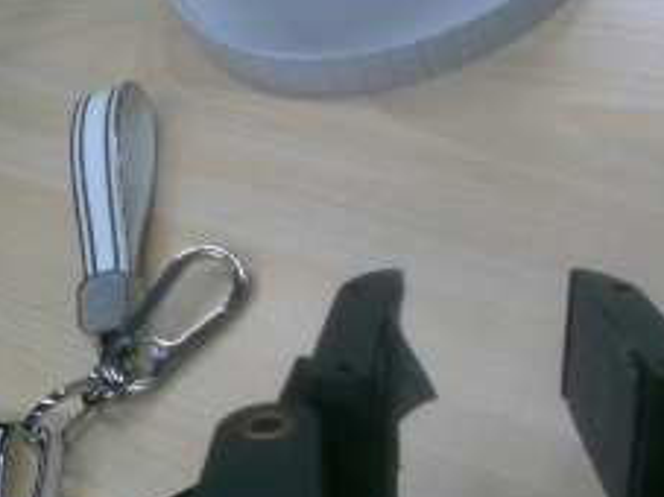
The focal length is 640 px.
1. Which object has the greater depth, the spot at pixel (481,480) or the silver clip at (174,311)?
the silver clip at (174,311)
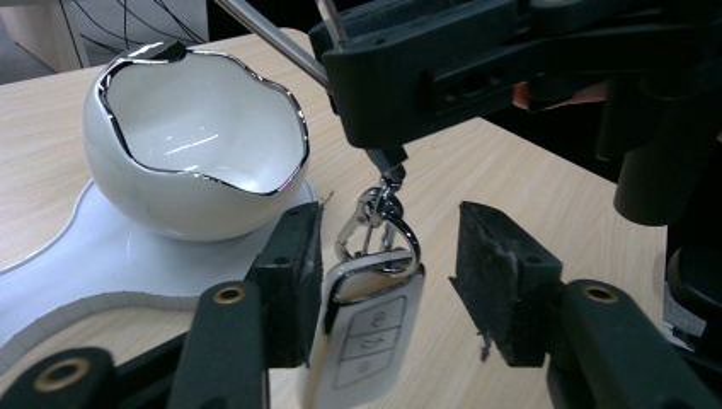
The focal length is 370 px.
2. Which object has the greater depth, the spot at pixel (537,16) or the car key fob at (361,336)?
the car key fob at (361,336)
